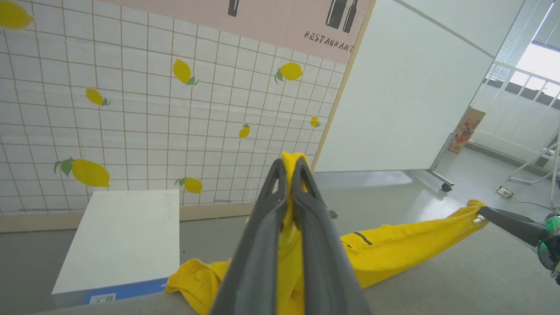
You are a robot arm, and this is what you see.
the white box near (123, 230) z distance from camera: 20.8 in
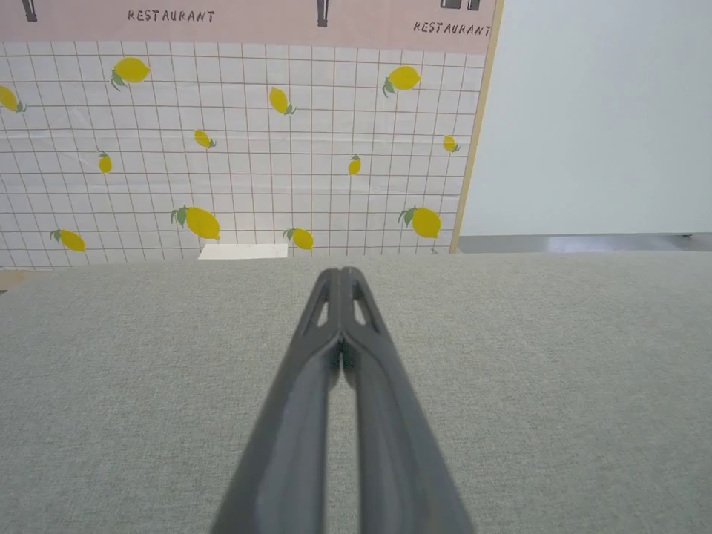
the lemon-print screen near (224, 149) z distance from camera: 32.3 in
